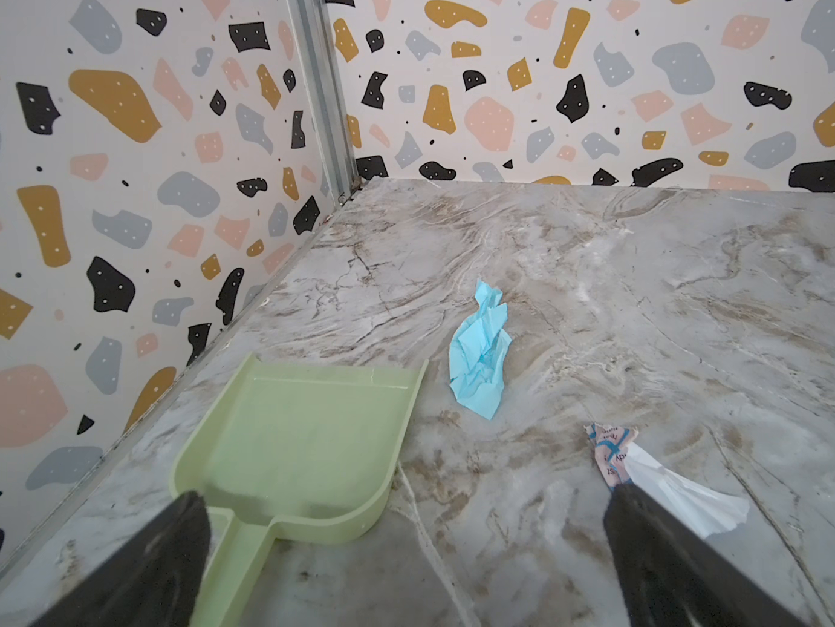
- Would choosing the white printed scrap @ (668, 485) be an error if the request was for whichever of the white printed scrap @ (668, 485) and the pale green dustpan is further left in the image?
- Yes.
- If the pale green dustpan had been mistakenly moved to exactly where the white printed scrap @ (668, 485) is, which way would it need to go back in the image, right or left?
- Left.
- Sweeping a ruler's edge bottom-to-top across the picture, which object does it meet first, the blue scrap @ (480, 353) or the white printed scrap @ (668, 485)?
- The white printed scrap.
